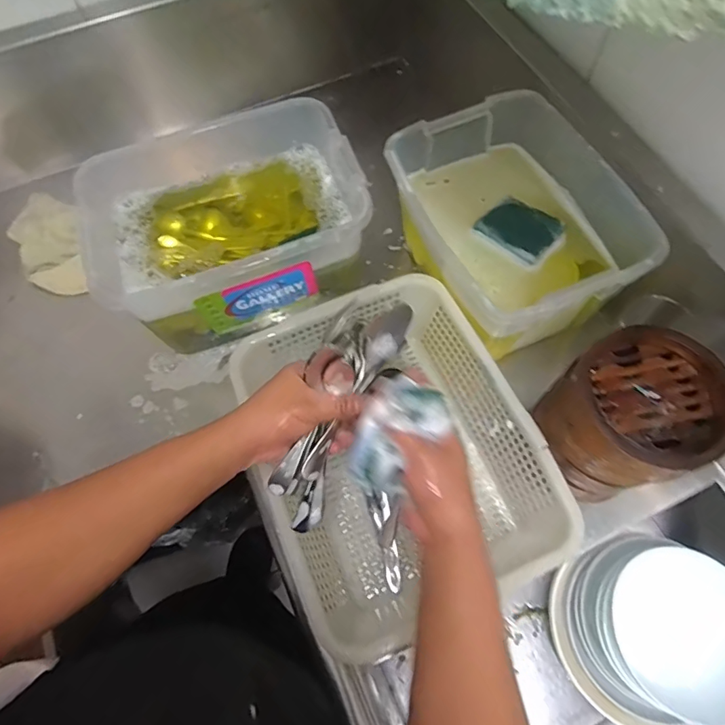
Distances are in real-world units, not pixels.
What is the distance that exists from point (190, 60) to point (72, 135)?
0.25m

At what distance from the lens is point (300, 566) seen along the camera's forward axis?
513 mm

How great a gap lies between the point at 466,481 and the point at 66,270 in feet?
2.33

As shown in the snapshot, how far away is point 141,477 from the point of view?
40.7 cm

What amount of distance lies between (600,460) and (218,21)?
0.87 metres

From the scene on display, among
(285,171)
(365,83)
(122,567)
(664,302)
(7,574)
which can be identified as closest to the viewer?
(7,574)

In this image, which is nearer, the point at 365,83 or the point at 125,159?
the point at 125,159

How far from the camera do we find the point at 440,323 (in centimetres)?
65.7

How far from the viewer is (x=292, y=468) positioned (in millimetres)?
475

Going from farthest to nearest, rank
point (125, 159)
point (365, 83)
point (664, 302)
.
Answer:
point (365, 83)
point (125, 159)
point (664, 302)

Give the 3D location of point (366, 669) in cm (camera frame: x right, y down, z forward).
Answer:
(0.5, 36.5, 57.9)

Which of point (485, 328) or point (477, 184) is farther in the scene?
point (477, 184)

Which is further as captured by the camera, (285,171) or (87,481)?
(285,171)

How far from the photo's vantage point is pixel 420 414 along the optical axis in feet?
1.34

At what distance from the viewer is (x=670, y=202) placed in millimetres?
581

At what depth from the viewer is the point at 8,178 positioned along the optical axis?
86.1 cm

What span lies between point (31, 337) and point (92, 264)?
266mm

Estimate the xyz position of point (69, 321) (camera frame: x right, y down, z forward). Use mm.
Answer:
(-459, -65, 762)

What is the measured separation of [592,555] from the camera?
0.69 meters

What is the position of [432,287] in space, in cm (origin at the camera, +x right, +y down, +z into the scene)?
(9.3, -10.0, 63.8)

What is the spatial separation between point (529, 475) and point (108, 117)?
2.976 ft

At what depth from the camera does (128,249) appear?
0.66 m

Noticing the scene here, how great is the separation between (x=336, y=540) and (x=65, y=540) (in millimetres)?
329
